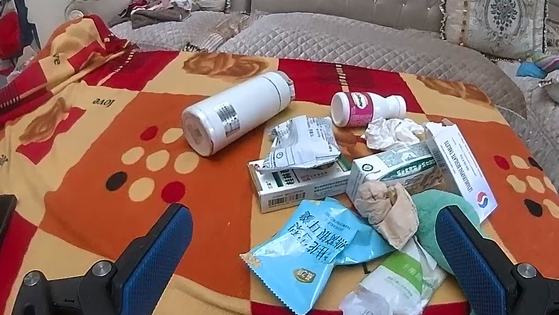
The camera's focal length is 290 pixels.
Operator: Which is closest to the camera between the light blue snack packet at (293, 262) and the white bottle at (219, 119)?
Robot: light blue snack packet
Operator: Does the white bottle at (219, 119) stretch wider than 1 inch?
Robot: Yes
Operator: What distance is there between the light blue snack packet at (293, 262) and the white bottle at (219, 119) (inches)? Just the number.
Robot: 7.2
